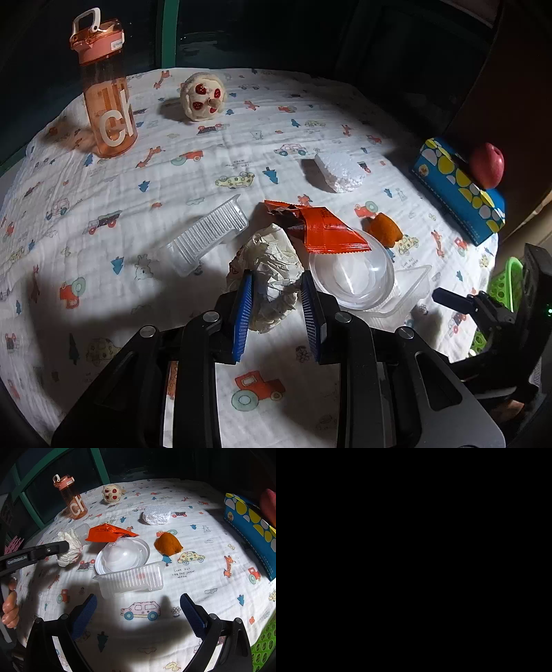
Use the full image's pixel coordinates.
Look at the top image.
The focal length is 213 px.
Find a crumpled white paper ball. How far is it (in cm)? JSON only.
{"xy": [272, 269], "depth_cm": 11.3}
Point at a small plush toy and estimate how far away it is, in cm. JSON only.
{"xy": [203, 96], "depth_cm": 28.0}
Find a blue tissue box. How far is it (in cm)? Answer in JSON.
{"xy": [458, 188], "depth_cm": 27.7}
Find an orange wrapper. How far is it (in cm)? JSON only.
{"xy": [320, 229], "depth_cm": 16.3}
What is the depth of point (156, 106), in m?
0.342
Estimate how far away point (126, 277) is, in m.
0.162
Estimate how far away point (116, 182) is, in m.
0.220
